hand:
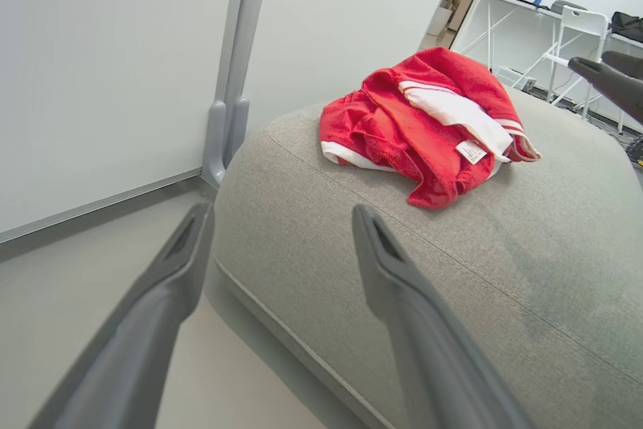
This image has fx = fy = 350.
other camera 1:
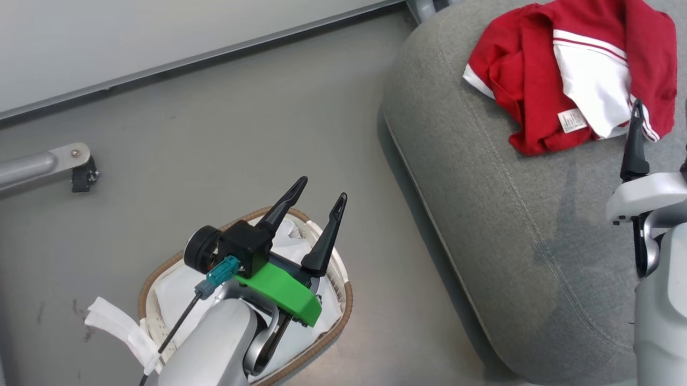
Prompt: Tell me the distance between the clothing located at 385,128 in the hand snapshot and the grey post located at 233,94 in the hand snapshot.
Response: 44.0 centimeters

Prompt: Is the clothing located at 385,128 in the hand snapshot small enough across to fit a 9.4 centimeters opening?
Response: no

